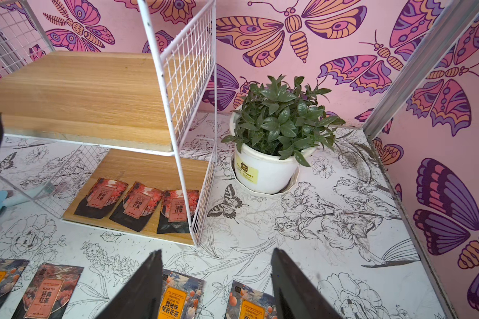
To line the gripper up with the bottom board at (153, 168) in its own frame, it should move 16 centimeters left and 14 centimeters down.
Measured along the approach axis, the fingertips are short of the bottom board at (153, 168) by 33 centimeters.
